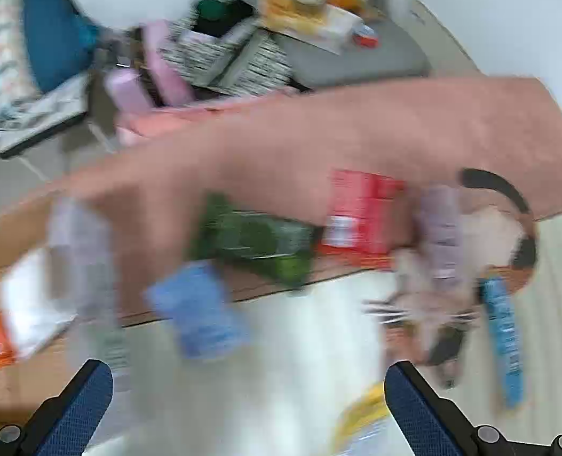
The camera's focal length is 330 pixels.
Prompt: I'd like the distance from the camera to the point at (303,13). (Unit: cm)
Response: 77.6

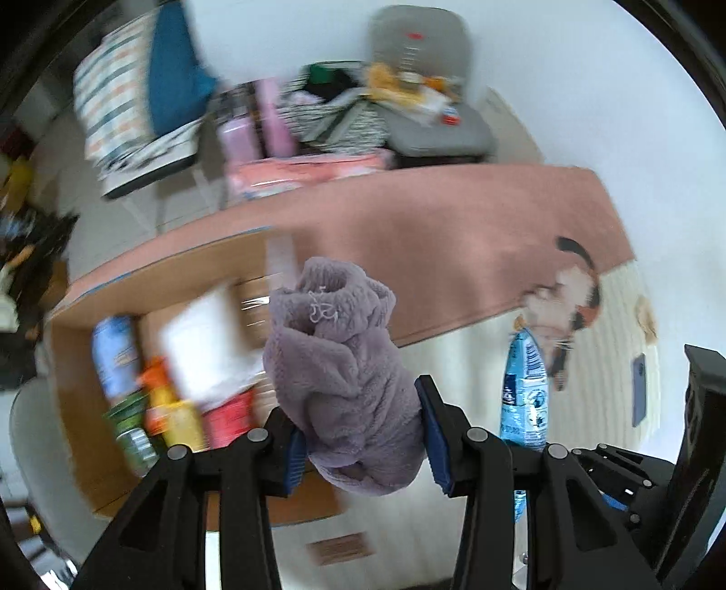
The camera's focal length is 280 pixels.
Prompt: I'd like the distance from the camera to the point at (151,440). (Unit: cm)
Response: 22.7

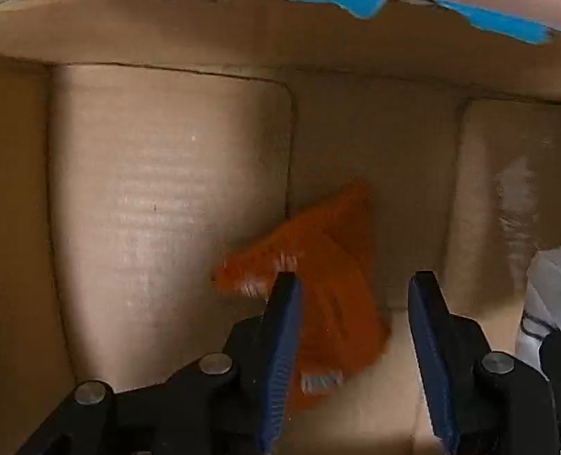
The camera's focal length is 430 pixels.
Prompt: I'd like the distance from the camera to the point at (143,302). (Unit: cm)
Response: 20.3

